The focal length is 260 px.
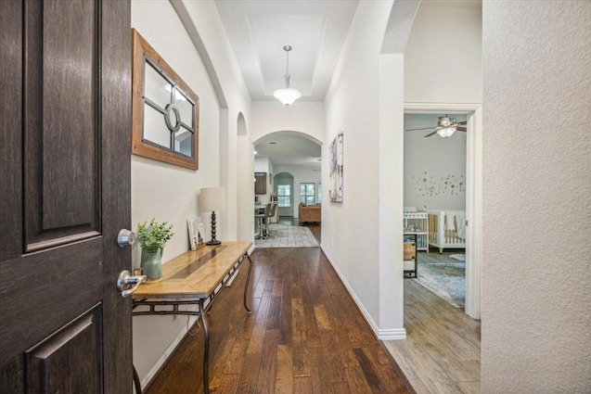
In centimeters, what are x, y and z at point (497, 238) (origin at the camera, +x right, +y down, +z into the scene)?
(68, 14, 86)

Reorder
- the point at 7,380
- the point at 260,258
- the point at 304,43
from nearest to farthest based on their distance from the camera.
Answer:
the point at 7,380 < the point at 304,43 < the point at 260,258

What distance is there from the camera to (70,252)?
0.62 metres

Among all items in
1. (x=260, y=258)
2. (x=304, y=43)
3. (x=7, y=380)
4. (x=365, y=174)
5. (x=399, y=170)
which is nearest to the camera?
(x=7, y=380)

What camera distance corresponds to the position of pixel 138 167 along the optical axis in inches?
60.0

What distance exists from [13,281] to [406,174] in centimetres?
631

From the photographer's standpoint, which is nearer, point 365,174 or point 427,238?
point 365,174

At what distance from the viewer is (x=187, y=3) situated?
2.10m

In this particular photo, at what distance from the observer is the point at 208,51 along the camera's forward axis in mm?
2599

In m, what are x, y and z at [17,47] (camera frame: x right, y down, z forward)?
(-0.54, -0.29, 0.50)

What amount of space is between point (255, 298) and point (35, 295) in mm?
2632

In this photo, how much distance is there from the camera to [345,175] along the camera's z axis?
3507mm

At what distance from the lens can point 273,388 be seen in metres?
1.59

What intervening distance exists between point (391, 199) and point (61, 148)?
2.04 metres

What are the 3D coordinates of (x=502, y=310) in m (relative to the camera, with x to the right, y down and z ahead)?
(0.67, 0.37, 0.84)

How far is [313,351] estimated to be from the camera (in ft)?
6.41

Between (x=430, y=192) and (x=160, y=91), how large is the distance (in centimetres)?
586

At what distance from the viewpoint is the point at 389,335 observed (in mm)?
2120

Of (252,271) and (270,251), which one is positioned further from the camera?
(270,251)

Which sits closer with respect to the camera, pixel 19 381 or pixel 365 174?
pixel 19 381

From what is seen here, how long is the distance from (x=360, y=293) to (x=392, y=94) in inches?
76.3

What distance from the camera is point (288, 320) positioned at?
2.45 metres

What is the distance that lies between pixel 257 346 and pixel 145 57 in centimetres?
217
